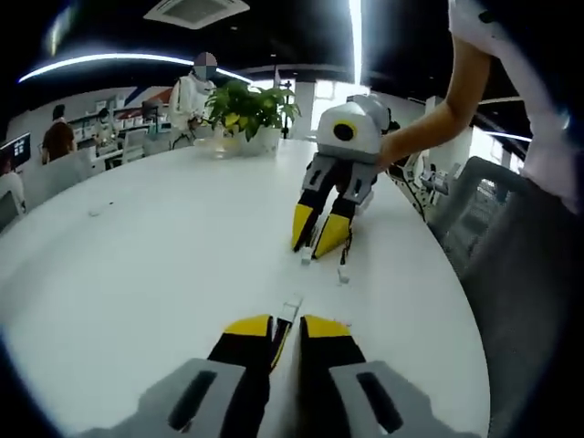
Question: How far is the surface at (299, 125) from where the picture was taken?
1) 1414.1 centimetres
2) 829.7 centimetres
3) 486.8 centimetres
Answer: 3

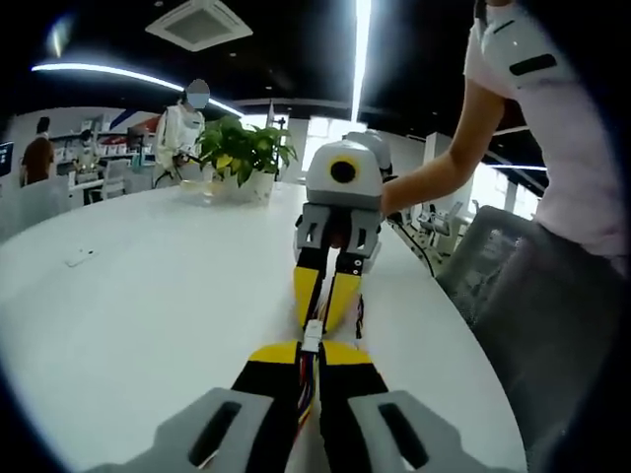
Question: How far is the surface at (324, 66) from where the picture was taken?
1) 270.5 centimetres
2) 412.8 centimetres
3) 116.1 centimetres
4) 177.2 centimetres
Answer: 1

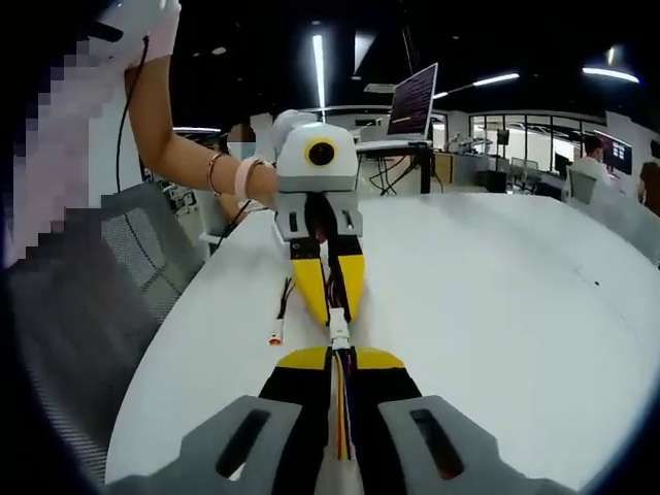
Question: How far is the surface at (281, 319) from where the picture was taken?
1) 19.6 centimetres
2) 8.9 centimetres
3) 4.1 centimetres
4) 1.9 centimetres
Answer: 1

